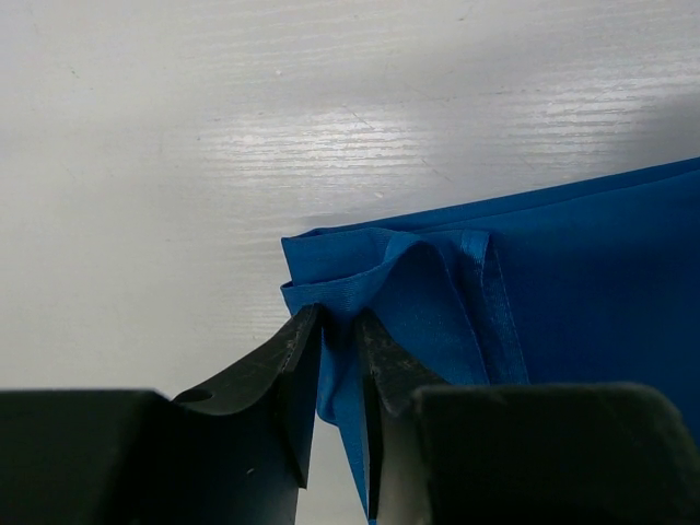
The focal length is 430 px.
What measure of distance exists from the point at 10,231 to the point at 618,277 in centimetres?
26.7

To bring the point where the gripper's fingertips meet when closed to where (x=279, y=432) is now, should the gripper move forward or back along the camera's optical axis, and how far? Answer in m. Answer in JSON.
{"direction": "back", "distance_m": 0.082}

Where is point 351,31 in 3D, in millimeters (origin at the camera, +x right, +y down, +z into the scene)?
(-1, -84, 151)

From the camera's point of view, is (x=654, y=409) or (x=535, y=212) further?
(x=535, y=212)

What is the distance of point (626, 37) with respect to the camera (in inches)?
5.23

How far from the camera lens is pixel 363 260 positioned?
0.16 m

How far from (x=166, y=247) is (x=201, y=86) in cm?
7.0

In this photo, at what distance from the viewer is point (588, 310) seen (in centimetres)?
14.8

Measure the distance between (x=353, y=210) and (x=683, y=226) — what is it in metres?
0.11

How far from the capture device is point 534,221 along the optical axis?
0.14 metres

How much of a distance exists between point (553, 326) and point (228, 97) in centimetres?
15.0

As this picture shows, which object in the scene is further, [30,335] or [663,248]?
[30,335]

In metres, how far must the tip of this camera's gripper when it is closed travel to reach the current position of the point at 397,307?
0.02

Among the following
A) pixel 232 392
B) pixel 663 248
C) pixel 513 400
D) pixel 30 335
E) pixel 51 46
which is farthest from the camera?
pixel 30 335

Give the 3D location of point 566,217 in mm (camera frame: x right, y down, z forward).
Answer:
(71, -17, 142)

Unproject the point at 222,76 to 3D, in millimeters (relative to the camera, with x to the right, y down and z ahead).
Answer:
(-51, -75, 165)

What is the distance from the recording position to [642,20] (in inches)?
5.15

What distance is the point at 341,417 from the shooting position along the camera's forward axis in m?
0.17

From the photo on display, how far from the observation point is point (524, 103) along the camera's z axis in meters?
0.14

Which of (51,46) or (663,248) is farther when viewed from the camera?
(51,46)

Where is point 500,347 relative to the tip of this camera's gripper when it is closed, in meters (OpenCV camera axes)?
(0.059, 0.012, 0.006)

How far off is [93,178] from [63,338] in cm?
8.6

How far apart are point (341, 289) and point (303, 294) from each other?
1.6cm

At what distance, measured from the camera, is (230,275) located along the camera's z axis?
185 mm

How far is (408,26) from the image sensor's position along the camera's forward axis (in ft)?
0.48

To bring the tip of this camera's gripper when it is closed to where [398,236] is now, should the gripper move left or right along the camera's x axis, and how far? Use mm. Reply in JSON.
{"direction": "right", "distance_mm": 22}

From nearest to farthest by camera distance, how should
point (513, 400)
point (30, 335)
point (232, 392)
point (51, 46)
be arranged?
1. point (513, 400)
2. point (232, 392)
3. point (51, 46)
4. point (30, 335)
